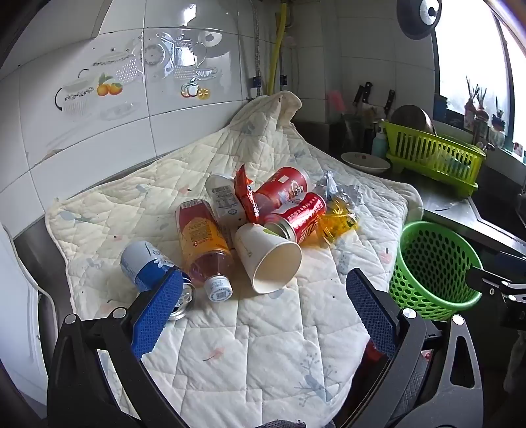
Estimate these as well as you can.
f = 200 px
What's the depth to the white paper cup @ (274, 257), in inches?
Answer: 10 inches
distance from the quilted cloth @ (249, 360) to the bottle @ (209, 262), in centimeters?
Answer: 12 centimeters
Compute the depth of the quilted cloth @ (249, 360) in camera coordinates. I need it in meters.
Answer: 0.17 meters
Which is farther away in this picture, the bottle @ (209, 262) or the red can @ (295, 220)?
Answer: The red can
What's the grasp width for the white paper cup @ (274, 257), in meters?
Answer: 0.07 meters
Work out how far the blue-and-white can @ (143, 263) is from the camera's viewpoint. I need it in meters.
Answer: 0.21 meters
